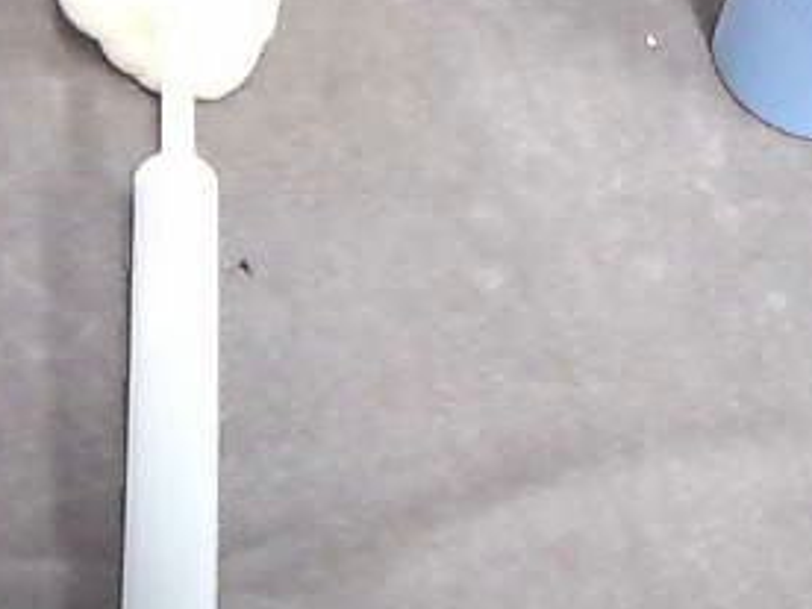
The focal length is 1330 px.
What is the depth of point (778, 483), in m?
0.364
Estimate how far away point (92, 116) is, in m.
0.341
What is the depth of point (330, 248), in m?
0.348
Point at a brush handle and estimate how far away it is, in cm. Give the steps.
Pixel: (172, 501)
Edge pixels: (126, 507), (214, 508)
Size in pixels = sqrt((214 - 126)**2 + (508 - 507)**2) = 88 px
Real size ~ 1.8 cm
Distance from the camera = focal length * real size / size in pixels = 1330 * 1.8 / 88 = 27.2 cm
